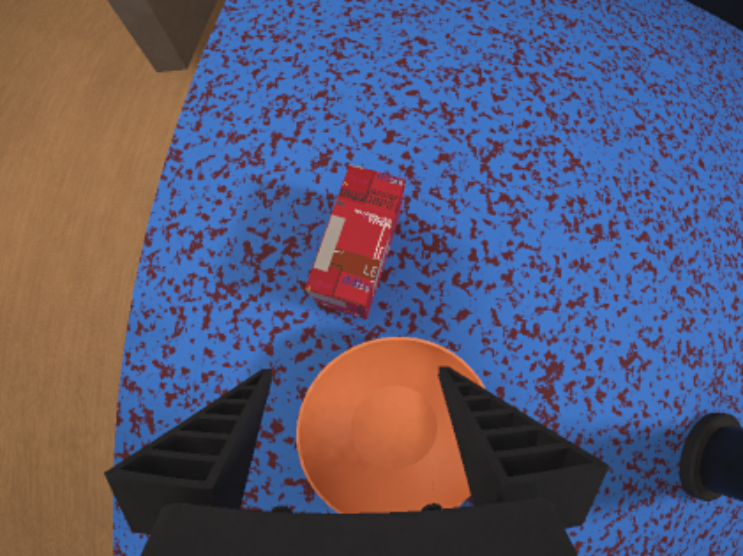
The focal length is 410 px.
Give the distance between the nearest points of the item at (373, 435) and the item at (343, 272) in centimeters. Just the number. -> 2
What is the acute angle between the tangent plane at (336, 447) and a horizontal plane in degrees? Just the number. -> 40
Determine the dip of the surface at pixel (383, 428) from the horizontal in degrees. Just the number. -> 0
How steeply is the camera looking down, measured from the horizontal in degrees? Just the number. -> 78
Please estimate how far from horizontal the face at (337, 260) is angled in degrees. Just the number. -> 0
